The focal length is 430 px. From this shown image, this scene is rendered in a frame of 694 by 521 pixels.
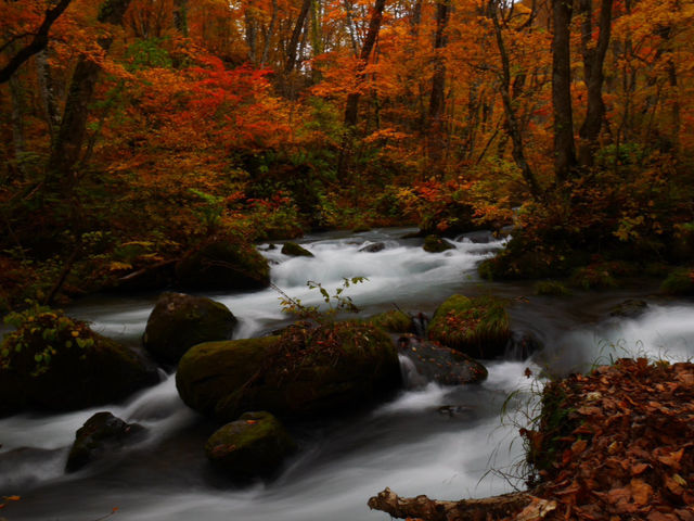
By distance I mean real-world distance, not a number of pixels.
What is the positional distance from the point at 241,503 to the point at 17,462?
2.38 metres

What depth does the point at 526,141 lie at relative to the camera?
566 inches

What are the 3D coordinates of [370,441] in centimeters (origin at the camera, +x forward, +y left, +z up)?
(464, -25, -194)

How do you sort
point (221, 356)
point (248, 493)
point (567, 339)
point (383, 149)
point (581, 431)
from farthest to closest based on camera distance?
1. point (383, 149)
2. point (567, 339)
3. point (221, 356)
4. point (248, 493)
5. point (581, 431)

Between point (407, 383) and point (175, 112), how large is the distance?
36.3ft

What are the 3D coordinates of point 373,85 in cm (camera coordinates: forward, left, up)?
(1628, -100, 660)

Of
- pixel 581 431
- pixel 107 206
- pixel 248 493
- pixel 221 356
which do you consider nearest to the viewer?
pixel 581 431

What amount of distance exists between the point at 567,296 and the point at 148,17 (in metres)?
19.8

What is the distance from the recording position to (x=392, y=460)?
4.32m

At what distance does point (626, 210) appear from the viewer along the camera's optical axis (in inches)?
363

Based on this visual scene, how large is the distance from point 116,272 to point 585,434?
897 cm

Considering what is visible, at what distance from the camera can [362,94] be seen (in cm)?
1780

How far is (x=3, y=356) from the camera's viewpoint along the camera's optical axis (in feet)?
16.0

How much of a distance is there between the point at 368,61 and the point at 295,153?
4.50 m

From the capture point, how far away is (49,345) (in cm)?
494

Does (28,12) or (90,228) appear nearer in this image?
(28,12)

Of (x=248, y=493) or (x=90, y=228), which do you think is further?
(x=90, y=228)

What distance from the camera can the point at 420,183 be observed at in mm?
14961

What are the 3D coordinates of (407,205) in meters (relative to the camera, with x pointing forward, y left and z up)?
(16.25, -2.26, 2.06)

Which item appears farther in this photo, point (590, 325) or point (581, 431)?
point (590, 325)

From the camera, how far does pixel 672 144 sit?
35.8 feet

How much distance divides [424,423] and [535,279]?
19.0 ft

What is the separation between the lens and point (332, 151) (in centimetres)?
1820
